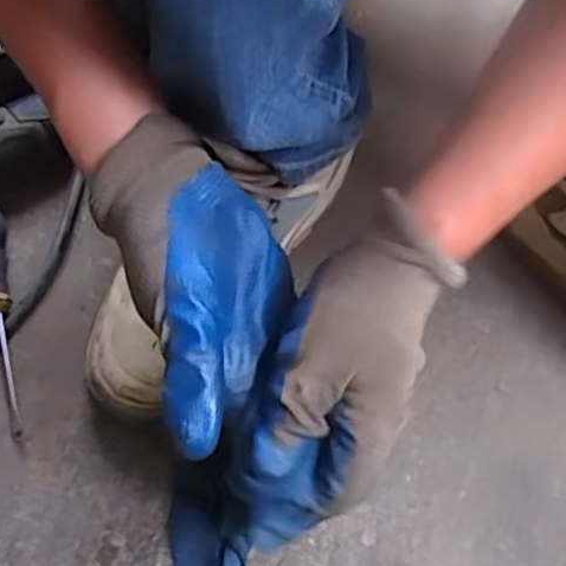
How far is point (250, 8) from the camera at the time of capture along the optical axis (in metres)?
0.293

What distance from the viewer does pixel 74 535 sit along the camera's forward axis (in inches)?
18.01

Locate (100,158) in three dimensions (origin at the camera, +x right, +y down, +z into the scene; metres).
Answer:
(-0.083, -0.056, 0.334)

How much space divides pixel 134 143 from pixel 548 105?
182 mm

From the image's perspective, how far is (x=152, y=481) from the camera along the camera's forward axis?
1.559 feet

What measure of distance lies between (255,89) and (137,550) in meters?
0.292

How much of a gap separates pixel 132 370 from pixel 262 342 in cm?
14.7

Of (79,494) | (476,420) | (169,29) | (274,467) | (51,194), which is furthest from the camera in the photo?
(51,194)

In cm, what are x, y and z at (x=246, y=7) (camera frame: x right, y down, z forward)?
(-1.4, -10.7, 29.2)

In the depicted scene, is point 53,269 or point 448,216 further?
point 53,269

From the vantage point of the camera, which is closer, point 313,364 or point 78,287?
point 313,364

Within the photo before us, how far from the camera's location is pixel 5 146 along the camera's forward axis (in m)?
0.558

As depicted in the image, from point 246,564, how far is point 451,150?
279 mm

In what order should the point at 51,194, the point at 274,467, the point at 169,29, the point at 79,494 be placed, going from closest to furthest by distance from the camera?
the point at 169,29 < the point at 274,467 < the point at 79,494 < the point at 51,194

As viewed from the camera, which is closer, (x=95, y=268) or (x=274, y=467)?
(x=274, y=467)

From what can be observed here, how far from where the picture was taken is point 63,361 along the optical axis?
1.684 feet

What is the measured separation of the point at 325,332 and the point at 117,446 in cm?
22.3

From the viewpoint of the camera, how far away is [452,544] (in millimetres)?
473

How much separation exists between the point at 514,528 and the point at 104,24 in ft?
1.279

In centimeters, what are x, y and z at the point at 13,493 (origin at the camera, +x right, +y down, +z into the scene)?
(-17.6, 13.7, 46.9)

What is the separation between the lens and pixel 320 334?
324 mm

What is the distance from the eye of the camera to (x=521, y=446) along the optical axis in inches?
20.18

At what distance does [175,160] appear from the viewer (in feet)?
1.124
